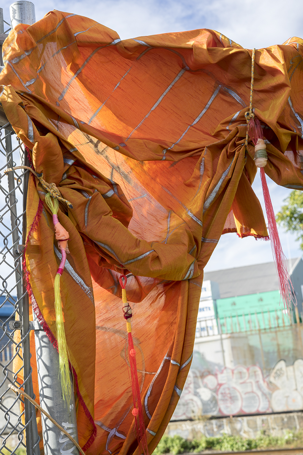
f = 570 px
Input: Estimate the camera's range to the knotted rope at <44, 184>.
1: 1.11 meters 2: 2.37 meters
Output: 1: 1.11 meters
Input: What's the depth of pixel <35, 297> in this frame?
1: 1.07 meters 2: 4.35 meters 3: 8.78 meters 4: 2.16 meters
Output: 1: 1.07 meters
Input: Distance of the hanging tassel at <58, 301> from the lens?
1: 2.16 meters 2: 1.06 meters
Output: 2: 1.06 meters
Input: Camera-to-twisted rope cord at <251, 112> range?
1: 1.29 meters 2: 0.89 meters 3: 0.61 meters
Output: 1: 1.29 meters
